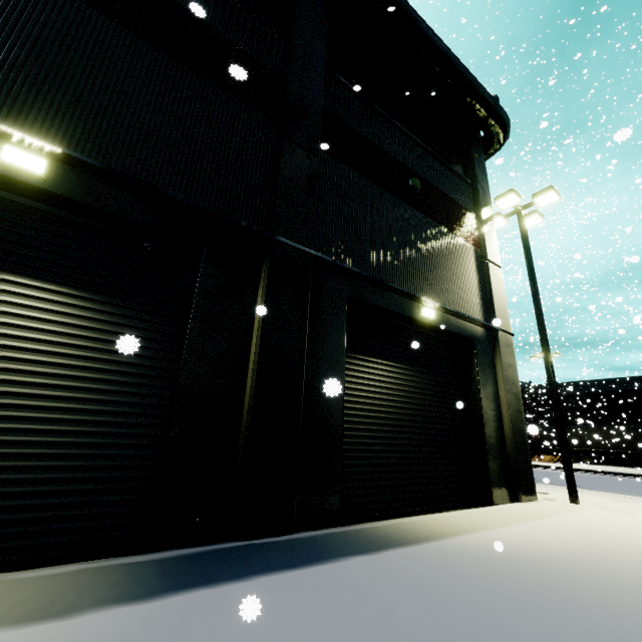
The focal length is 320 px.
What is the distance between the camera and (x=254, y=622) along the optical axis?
255 cm

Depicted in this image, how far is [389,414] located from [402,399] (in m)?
0.59

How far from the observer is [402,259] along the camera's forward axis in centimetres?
856

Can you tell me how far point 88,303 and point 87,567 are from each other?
318cm

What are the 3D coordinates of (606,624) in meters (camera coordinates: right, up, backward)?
(2.49, -2.65, -2.80)

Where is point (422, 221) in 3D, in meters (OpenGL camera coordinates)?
(3.05, 2.99, -9.62)

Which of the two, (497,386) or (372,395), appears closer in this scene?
(372,395)

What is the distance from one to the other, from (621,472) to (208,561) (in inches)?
1162

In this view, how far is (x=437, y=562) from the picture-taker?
13.2 ft

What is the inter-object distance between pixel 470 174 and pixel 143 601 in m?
14.6

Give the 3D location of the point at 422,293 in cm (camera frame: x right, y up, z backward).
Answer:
(276, 75, -870)

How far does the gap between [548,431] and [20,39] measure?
47.5 m

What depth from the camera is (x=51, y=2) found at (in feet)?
16.2

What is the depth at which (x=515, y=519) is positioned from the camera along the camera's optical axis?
667 centimetres

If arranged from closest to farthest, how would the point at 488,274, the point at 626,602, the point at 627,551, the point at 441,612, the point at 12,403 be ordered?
1. the point at 441,612
2. the point at 626,602
3. the point at 12,403
4. the point at 627,551
5. the point at 488,274

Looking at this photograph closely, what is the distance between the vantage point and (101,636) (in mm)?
2281

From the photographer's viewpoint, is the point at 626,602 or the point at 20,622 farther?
the point at 626,602

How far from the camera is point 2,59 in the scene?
14.4 ft

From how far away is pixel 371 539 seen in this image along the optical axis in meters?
4.82

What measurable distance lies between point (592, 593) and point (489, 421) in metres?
5.91

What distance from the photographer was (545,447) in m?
36.8

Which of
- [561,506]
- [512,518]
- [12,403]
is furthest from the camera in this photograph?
[561,506]

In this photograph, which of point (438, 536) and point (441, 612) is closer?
point (441, 612)
